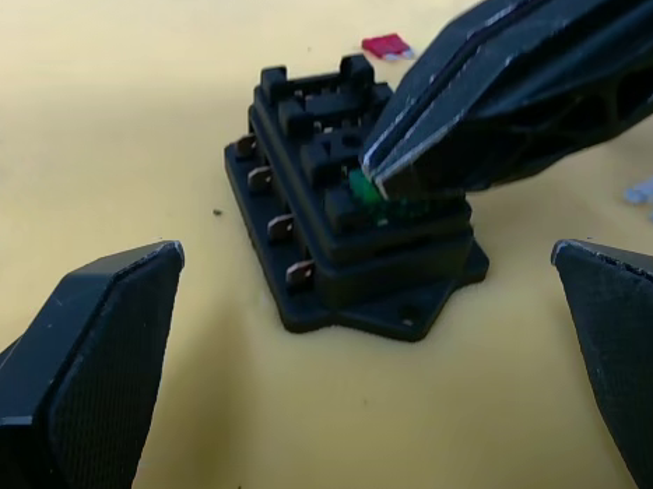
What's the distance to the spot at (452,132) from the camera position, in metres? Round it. It's about 0.08 metres away.
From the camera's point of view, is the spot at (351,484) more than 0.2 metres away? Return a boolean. False
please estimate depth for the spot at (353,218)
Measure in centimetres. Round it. Approximately 11 centimetres.
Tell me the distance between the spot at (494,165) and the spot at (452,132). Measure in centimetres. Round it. 1 centimetre or so.
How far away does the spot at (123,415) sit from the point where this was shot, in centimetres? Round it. Depth: 7 centimetres.
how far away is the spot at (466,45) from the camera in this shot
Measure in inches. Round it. Depth: 4 inches.
